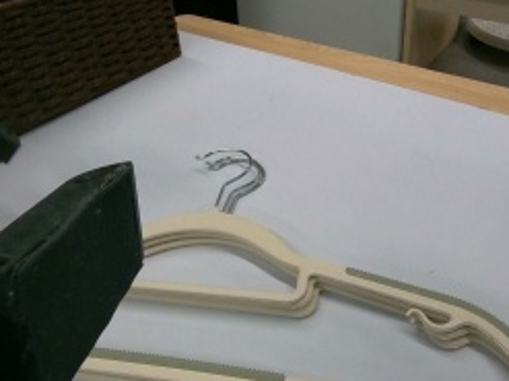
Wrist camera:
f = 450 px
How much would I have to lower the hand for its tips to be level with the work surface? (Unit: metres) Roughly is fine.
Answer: 0.17m.
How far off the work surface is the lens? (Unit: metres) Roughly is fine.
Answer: 0.24m.
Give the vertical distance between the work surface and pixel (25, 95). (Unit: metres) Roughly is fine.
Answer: 0.04m.
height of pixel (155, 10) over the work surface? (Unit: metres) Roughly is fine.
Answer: 0.07m.
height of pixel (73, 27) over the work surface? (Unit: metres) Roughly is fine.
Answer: 0.09m.
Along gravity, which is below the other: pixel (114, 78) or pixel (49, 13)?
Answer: Pixel (114, 78).
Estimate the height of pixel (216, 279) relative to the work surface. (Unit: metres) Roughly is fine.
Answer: 0.00m.
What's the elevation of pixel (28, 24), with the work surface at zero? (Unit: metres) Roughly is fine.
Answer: 0.10m.
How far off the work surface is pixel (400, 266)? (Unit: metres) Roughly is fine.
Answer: 0.00m.
